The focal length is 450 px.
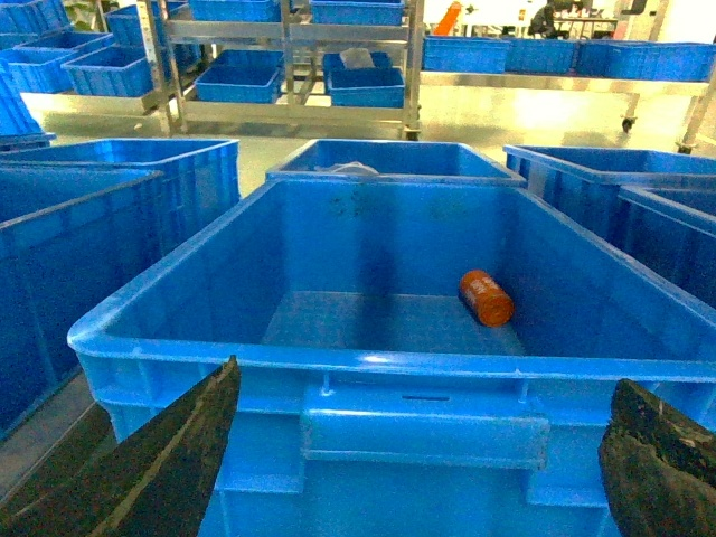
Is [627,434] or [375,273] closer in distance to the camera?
[627,434]

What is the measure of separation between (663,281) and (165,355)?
0.29 meters

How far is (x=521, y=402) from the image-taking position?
7.42 inches

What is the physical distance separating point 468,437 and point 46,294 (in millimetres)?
390

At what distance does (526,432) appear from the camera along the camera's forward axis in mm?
185

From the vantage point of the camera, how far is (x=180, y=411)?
0.08 metres

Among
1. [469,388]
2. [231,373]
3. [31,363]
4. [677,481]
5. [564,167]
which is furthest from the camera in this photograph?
[564,167]

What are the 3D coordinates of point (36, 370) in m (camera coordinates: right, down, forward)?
(-0.286, 0.079, 0.387)

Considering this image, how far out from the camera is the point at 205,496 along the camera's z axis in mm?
89

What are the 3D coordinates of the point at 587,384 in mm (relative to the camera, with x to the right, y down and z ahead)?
(94, 45, 191)

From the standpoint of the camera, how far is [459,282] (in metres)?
0.61

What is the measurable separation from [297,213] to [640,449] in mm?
529

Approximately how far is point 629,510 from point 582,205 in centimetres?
64.5

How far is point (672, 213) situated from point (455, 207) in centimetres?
23.8

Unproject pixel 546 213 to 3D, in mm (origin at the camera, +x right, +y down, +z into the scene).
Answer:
(184, -68, 457)

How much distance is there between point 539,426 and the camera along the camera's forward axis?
0.18 meters

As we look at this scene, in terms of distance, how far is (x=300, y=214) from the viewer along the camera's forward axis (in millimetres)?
583

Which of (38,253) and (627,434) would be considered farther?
(38,253)

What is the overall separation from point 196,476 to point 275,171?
0.55m

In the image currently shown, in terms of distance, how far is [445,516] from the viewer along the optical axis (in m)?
0.22

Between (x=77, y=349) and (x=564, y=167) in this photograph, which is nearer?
(x=77, y=349)

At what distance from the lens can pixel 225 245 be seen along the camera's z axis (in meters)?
0.37

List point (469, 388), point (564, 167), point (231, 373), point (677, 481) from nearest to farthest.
1. point (677, 481)
2. point (231, 373)
3. point (469, 388)
4. point (564, 167)
